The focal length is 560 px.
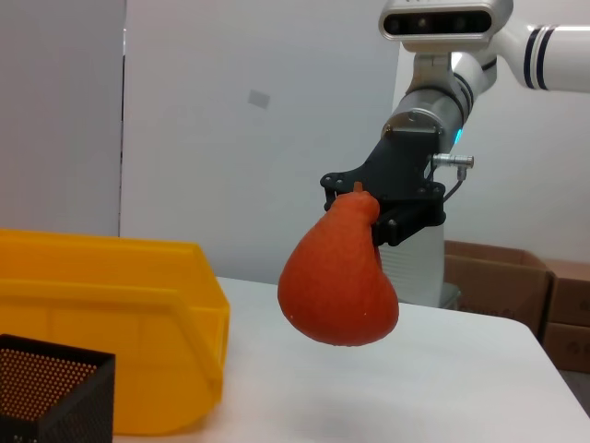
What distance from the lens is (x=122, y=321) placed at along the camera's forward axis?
0.400 m

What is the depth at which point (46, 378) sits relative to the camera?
326 millimetres

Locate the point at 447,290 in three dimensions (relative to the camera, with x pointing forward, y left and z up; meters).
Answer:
(2.006, -0.564, -0.237)

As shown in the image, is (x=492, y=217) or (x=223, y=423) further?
(x=492, y=217)

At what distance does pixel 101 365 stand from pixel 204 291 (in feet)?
0.764

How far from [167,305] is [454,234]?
2646mm

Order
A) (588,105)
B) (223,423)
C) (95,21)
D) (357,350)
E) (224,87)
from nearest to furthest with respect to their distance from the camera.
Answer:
(223,423), (357,350), (95,21), (224,87), (588,105)

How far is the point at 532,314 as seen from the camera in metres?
2.530

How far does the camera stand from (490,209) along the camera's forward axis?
9.294ft

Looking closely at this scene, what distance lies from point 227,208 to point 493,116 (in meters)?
2.205

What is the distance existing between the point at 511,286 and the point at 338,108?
1.959 m

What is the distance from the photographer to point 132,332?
0.403 meters

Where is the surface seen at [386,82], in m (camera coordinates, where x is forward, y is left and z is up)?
(0.845, -0.147, 0.212)

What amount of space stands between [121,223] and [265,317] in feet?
1.055

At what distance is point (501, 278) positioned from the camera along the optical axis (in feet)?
8.289

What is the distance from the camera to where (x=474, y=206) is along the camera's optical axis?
283.2 centimetres

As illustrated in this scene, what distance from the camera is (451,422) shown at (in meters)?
0.497

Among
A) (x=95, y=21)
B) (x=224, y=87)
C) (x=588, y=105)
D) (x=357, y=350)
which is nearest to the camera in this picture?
(x=357, y=350)

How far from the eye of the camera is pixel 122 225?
88.4 centimetres

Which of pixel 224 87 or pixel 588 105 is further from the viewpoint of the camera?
pixel 588 105

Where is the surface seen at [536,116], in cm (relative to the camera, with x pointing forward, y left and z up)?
(272.4, -118.7, 51.4)

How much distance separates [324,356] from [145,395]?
233 mm

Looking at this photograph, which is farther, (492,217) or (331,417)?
(492,217)
